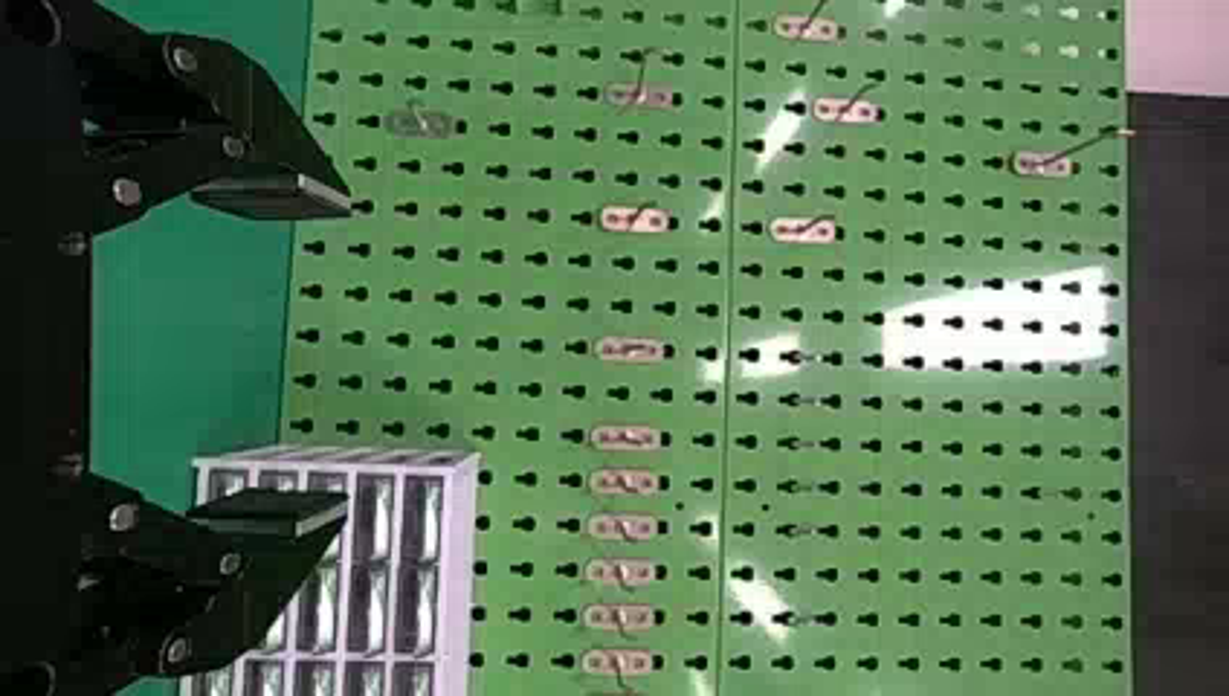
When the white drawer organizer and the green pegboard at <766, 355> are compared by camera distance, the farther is the green pegboard.
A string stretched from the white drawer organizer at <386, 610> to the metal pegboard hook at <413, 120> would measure 51.7 centimetres.
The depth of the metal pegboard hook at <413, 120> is 70.9 centimetres.
